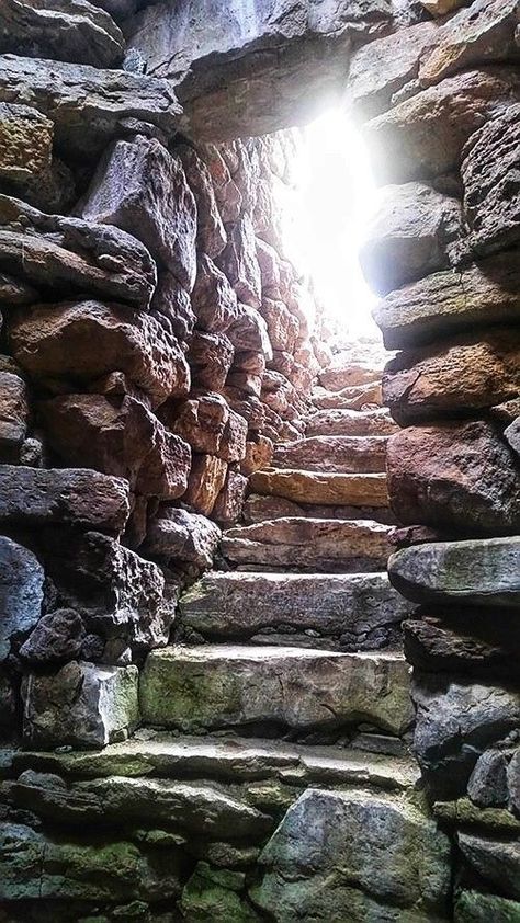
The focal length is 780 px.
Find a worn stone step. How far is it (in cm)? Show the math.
Position in the image: (226, 763)
Edge pixels: (15, 756), (417, 766)
Apparent size = √((417 − 15)² + (766 − 756)²) = 402 px
Real size ≈ 82.1 cm
Distance = focal length × real size / apparent size = 780 × 82.1 / 402 = 159.3 cm
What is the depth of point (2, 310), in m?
1.788
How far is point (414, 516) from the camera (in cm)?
149.9
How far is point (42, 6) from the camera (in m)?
2.017
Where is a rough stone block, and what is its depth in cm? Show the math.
Position in the image: (80, 706)
Edge pixels: (23, 717), (136, 696)
Apparent size = √((136 − 23)² + (717 − 696)²) = 115 px
Real size ≈ 23.8 cm
Distance = focal length × real size / apparent size = 780 × 23.8 / 115 = 161.4 cm
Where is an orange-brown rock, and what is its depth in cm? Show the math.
Position in the image: (100, 348)
Edge pixels: (10, 328), (188, 367)
Apparent size = √((188 − 10)² + (367 − 328)²) = 182 px
Real size ≈ 41.3 cm
Distance = focal length × real size / apparent size = 780 × 41.3 / 182 = 177.0 cm
